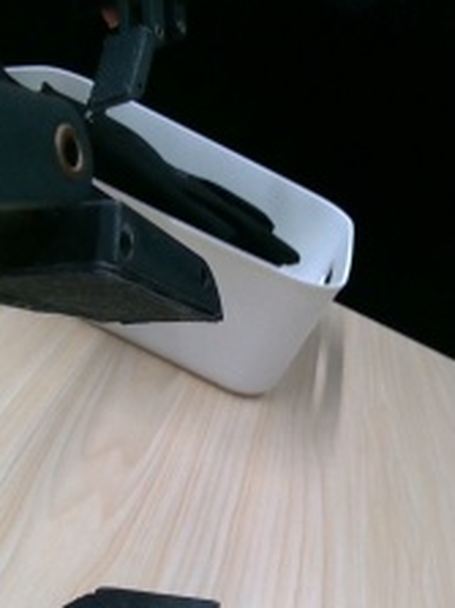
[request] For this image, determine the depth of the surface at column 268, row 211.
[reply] 521 mm.
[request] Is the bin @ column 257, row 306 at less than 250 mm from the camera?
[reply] No.
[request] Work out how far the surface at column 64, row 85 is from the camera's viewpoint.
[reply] 498 mm.
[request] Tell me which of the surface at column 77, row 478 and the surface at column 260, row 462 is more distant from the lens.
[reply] The surface at column 260, row 462.
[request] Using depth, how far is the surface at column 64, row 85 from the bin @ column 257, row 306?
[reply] 271 mm.
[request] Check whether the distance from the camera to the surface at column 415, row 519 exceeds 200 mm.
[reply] Yes.
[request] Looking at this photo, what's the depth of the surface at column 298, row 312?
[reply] 352 mm.
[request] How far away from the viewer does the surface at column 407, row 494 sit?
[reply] 373 mm.
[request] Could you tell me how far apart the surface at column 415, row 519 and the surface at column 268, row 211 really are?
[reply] 281 mm.
